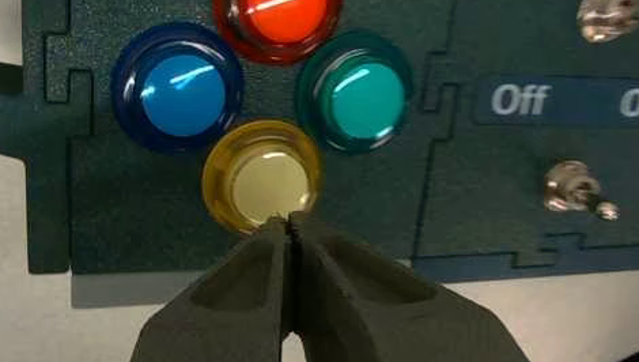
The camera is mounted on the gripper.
<question>How far does the yellow button lie from the point of view of this shot, in cm? A rough figure will do. (Use 'N/A' if it's out of view.)</question>
<answer>~15 centimeters</answer>
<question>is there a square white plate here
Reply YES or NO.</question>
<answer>NO</answer>
<question>What's the camera's distance to the point at (544, 293), in cm? A rough figure will do.</question>
<answer>~34 centimeters</answer>
<question>Please compute the straight-line distance between the point at (46, 287) and the blue button at (178, 87). Measure in cm. A rough figure will do. (Use 'N/A' if it's out of view.)</question>
<answer>~15 centimeters</answer>
